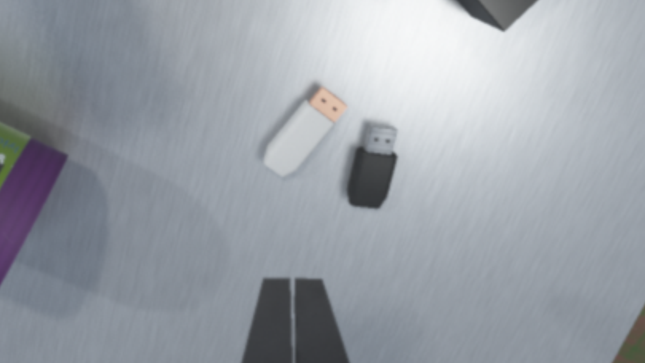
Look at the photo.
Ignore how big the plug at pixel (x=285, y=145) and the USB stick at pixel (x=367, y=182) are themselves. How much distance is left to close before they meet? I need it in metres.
0.014

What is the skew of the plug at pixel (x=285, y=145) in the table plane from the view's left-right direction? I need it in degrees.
50

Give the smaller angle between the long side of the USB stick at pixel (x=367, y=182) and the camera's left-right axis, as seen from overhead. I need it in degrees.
78

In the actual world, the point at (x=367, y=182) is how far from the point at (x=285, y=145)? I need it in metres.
0.041

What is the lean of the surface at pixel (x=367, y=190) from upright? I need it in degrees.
89

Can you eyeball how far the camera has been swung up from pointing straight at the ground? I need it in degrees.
28

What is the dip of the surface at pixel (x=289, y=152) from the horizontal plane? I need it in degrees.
0

